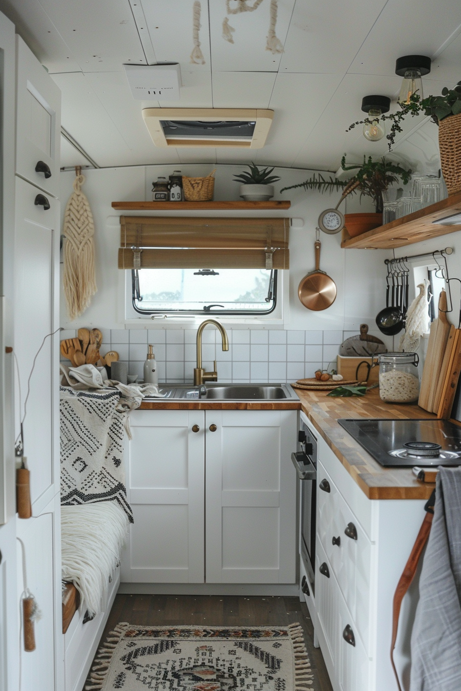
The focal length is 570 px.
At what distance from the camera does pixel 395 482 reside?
5.08ft

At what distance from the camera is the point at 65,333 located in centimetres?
347

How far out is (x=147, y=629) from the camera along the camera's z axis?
259 centimetres

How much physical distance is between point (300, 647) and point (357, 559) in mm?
1023

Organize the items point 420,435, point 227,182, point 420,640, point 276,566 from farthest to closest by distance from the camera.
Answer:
point 227,182, point 276,566, point 420,435, point 420,640

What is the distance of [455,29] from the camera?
5.38 feet

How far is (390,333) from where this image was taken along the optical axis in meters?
3.32

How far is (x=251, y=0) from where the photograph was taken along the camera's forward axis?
5.09 ft

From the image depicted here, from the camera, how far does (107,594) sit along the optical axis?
2582 millimetres

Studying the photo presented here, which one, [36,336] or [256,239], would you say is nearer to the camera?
[36,336]

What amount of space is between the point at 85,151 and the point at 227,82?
1.21 m

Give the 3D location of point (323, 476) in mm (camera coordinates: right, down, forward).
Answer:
(361, 509, 2211)

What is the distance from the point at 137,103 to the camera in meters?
2.32

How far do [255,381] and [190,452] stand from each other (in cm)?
76

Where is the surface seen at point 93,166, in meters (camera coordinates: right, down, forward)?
(-0.81, -1.06, 3.38)

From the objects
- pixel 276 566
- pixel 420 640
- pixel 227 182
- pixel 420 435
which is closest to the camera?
pixel 420 640

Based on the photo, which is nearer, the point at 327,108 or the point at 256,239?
the point at 327,108

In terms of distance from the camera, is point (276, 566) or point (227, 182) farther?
point (227, 182)

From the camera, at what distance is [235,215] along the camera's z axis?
3.41 meters

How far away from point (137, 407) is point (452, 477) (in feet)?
5.55

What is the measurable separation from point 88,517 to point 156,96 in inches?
69.2

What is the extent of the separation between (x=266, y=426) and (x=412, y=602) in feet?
4.61

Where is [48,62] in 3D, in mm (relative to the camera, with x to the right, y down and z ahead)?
(-620, -964, 1941)
